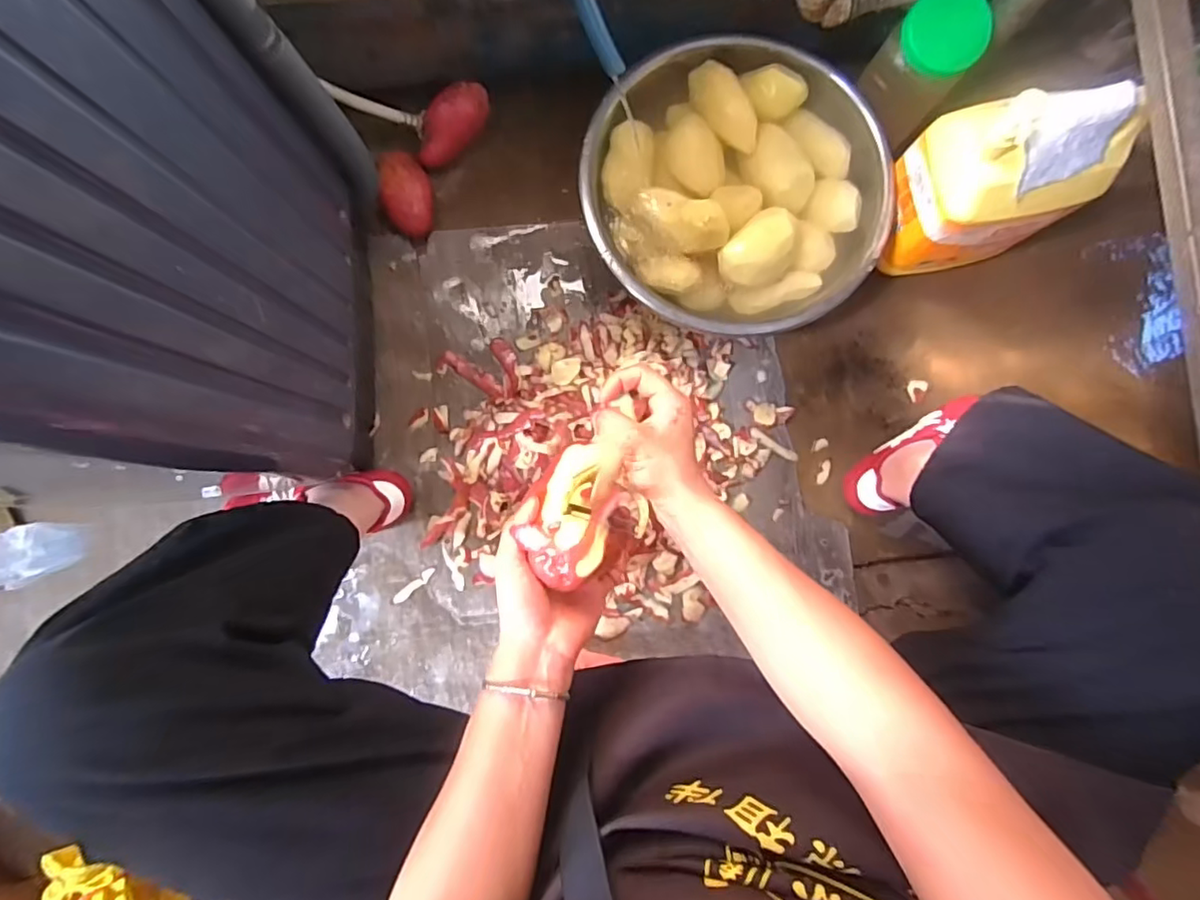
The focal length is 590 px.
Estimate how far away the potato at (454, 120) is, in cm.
81.2
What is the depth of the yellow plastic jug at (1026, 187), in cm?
69.0
